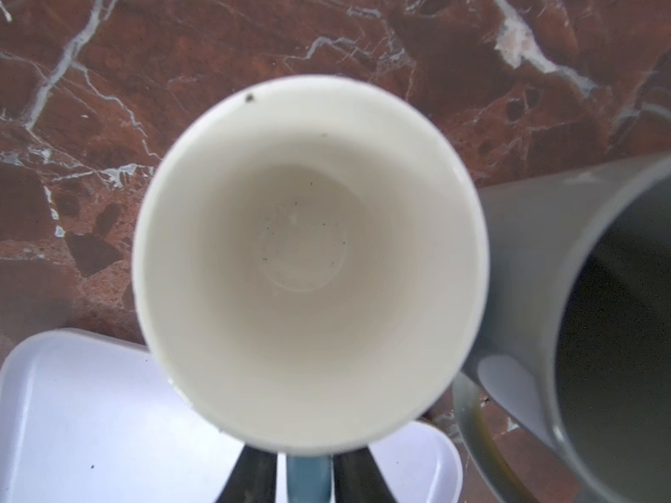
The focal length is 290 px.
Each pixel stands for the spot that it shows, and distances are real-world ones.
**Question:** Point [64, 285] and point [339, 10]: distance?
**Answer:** 8.4 inches.

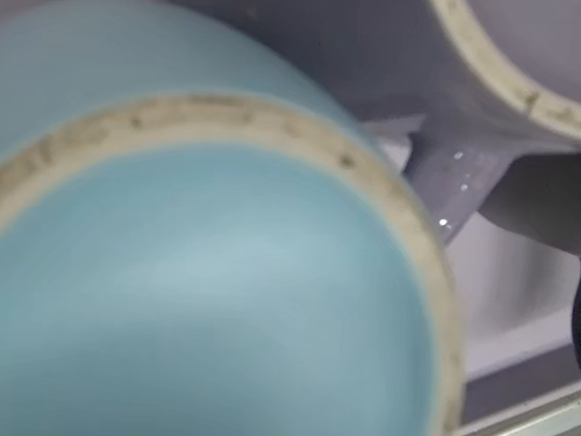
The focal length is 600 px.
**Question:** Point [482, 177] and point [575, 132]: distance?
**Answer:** 1.0 inches.

